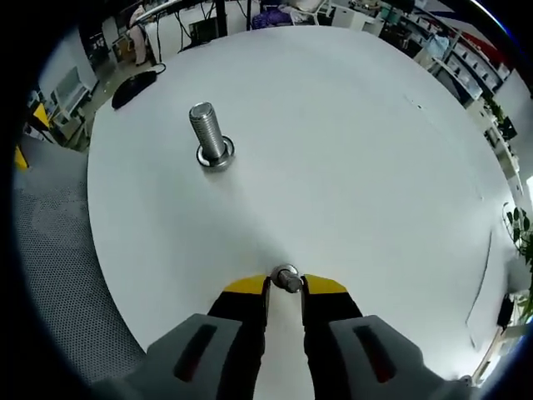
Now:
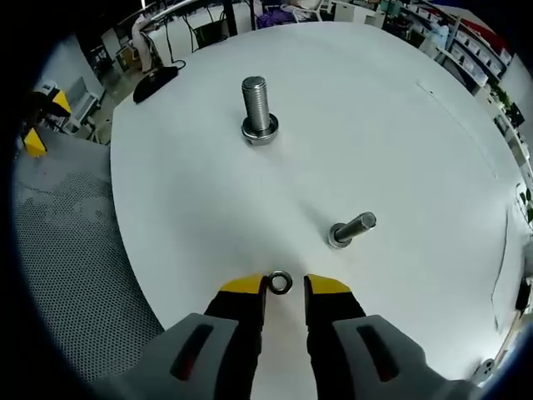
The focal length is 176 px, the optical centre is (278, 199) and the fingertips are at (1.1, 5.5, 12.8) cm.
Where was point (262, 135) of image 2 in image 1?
[217, 163]
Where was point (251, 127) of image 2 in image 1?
[205, 155]
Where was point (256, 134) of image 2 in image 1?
[211, 162]
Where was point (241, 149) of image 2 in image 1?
[199, 173]
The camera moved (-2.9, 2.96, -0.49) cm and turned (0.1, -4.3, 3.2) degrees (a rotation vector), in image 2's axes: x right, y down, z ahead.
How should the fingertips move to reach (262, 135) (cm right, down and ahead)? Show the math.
Same point in image 1: (217, 163)
Lens distortion: too large to triangulate
Depth by eye ≈ 15.1 cm
Right of the camera ≈ -1.5 cm
Down from the camera ≈ -5.7 cm
From the fingertips = (right, down, depth) - fingertips = (-1.5, -5.7, 15.1) - (1.1, 5.5, 12.8) = (-2.6, -11.2, 2.3) cm
Between the fingers? no
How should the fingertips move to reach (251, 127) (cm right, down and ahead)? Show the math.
Same point in image 1: (205, 155)
Lens distortion: too large to triangulate
Depth by eye ≈ 15.2 cm
Right of the camera ≈ -2.6 cm
Down from the camera ≈ -6.6 cm
From the fingertips = (right, down, depth) - fingertips = (-2.6, -6.6, 15.2) - (1.1, 5.5, 12.8) = (-3.7, -12.1, 2.4) cm
Between the fingers? no
